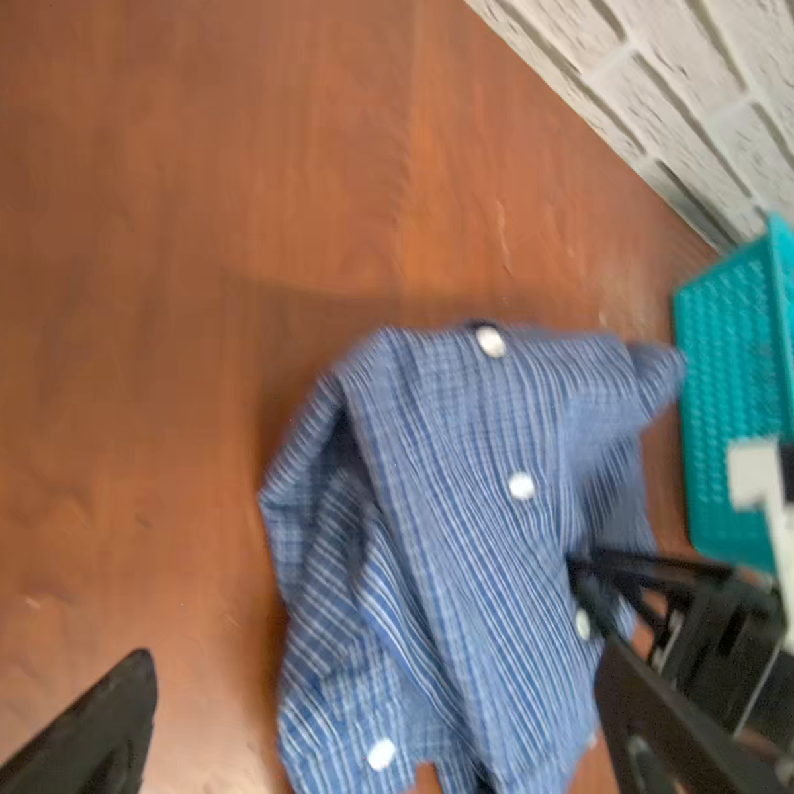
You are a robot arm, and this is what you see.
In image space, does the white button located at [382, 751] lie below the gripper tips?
Yes.
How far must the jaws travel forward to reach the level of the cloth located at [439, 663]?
58 millimetres ahead.
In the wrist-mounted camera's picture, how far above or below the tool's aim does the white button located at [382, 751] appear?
Nudge it 110 millimetres down.
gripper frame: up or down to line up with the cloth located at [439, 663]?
It's down.
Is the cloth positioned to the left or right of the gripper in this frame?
My answer: right.
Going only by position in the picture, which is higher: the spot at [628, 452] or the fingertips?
The spot at [628, 452] is higher in the picture.
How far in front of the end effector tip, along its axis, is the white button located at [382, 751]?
About 42 millimetres along the axis.
